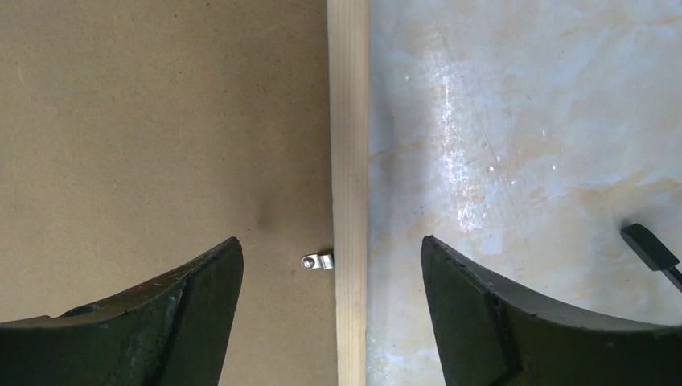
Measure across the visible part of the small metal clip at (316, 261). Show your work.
Physical size ≈ 1.6 cm
Edge pixels: (301, 262), (333, 261)
Size in pixels = √((333 - 301)² + (262 - 261)²) = 32 px
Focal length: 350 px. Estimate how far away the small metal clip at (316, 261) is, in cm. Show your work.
Depth = focal length · physical size / size in pixels = 350 · 1.6 / 32 = 17.5 cm
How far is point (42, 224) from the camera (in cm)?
17.6
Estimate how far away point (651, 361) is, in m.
0.04
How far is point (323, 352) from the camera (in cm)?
19.7
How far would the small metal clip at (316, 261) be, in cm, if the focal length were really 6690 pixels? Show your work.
Depth = focal length · physical size / size in pixels = 6690 · 1.6 / 32 = 334.5 cm
